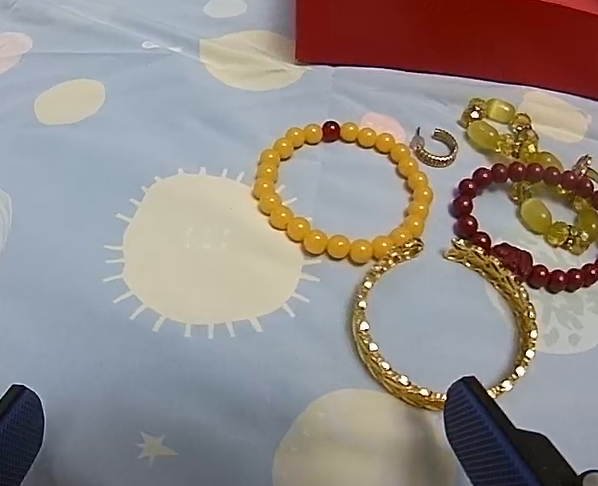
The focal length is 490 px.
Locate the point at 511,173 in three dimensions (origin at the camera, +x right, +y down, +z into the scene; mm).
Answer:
(81, -26, 175)

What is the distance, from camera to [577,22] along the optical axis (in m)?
0.183

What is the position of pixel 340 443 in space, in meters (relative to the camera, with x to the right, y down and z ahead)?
(0.012, 0.053, 0.124)

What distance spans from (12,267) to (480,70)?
21.5cm

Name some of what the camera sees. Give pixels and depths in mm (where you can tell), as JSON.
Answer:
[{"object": "red cardboard box", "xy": [495, 20], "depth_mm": 189}, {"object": "gold chain bangle", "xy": [443, 328]}]

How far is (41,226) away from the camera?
158 mm

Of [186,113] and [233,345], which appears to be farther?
[186,113]

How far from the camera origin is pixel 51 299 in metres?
0.142

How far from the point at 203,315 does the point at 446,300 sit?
7.6 centimetres

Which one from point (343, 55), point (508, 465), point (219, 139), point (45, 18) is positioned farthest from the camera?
point (45, 18)

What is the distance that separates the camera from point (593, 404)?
132 millimetres

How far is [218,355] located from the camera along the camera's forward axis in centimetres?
13.7

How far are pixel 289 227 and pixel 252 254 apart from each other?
0.58 inches

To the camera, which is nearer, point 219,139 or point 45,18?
point 219,139

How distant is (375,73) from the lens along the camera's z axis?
8.44 inches

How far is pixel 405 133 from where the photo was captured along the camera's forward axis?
0.193 metres

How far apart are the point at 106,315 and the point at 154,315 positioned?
0.60 inches

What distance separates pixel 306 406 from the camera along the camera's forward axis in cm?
13.0
